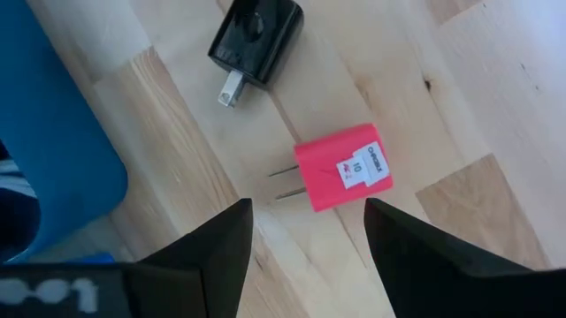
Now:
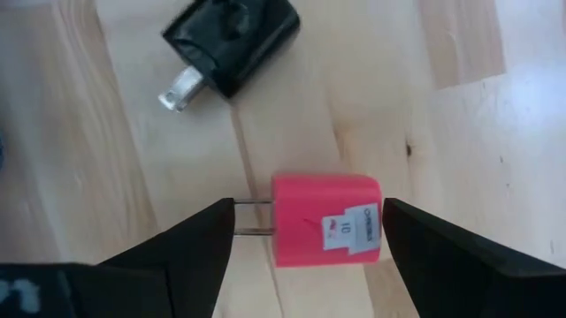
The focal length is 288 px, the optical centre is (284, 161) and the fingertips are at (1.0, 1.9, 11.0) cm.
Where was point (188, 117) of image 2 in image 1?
[242, 111]
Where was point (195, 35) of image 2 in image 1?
[229, 46]
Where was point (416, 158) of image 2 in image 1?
[437, 89]
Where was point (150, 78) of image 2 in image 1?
[207, 90]
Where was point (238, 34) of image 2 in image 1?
[258, 34]
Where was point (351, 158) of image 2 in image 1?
[379, 105]
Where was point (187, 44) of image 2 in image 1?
[225, 54]
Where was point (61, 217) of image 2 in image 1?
[173, 208]
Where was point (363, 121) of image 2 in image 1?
[380, 72]
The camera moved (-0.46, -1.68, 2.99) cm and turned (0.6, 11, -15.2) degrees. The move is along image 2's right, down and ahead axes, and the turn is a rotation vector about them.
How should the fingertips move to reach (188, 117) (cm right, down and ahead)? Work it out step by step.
Match in image 1: (242, 111)
Lens distortion: small
Corrected for the turn = (242, 111) rotated by (-0.6, -11, 15.2) degrees = (199, 95)
Disparity in y = 95 - 117 = -22 px
Pixels from centre = 95 - 161 = -66 px
Depth = (focal length · move down - pixels from centre · move ahead) / disparity = (288 · (-1.68) - (-66) · 2.99) / (-22) = (-483.84 - (-197.34)) / (-22) = -286.5 / (-22) = 13.0 cm
Right of the camera = (x - centre x) · depth / focal length = (188 - 284) · 13.0 / 288 = -4.3 cm
Down from the camera = (y - centre y) · depth / focal length = (117 - 161) · 13.0 / 288 = -2.0 cm
Offset = (right, down, depth) - fingertips = (-4.3, -2.0, 13.0) - (1.0, 1.9, 11.0) = (-5.3, -3.9, 2.0) cm
Between the fingers? no
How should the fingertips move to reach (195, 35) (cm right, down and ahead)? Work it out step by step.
Match in image 1: (229, 46)
Lens distortion: small
Corrected for the turn = (229, 46) rotated by (-0.6, -11, 15.2) degrees = (204, 26)
Disparity in x = 204 - 195 = 9 px, too small to triangulate
Depth by eye ≈ 9.3 cm
Right of the camera = (x - centre x) · depth / focal length = (195 - 284) · 9.3 / 288 = -2.9 cm
Down from the camera = (y - centre y) · depth / focal length = (35 - 161) · 9.3 / 288 = -4.1 cm
Offset = (right, down, depth) - fingertips = (-2.9, -4.1, 9.3) - (1.0, 1.9, 11.0) = (-3.9, -6.0, -1.7) cm
Between the fingers? no
